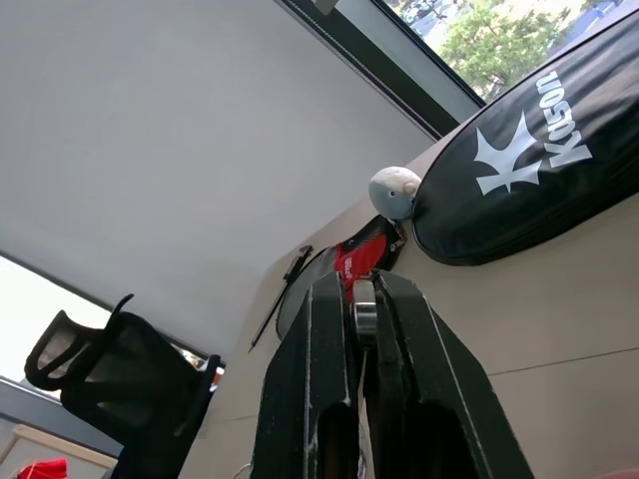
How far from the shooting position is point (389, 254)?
46.5 centimetres

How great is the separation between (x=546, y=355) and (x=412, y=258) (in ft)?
0.69

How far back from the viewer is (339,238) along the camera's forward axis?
0.67 metres

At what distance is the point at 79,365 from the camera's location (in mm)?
1118

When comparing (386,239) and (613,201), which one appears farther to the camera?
(386,239)

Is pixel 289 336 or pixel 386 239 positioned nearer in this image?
pixel 289 336

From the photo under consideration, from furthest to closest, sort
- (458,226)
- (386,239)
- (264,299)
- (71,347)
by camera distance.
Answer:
(71,347), (264,299), (386,239), (458,226)

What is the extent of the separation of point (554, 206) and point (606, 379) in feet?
0.40

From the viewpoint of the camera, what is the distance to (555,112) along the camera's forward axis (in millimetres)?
297

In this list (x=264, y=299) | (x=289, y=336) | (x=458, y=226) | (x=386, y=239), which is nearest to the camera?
(x=289, y=336)

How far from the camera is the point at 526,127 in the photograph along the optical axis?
1.046 feet

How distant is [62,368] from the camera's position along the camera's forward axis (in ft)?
3.65

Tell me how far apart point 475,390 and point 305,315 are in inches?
1.28

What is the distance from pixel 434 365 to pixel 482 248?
29.1cm

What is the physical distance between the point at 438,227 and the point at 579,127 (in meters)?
0.14

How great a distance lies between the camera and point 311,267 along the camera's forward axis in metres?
0.65

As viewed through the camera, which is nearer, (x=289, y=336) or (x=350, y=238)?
(x=289, y=336)

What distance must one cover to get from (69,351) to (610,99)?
4.245 feet

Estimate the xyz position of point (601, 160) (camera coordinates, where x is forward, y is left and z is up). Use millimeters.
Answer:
(248, -181, 50)

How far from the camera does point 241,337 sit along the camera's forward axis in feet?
2.59

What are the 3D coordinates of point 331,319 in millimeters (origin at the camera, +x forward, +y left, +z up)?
(74, -3, -15)

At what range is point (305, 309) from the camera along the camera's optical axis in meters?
0.08

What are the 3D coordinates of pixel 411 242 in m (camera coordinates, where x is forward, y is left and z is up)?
(0.462, -0.113, -0.005)
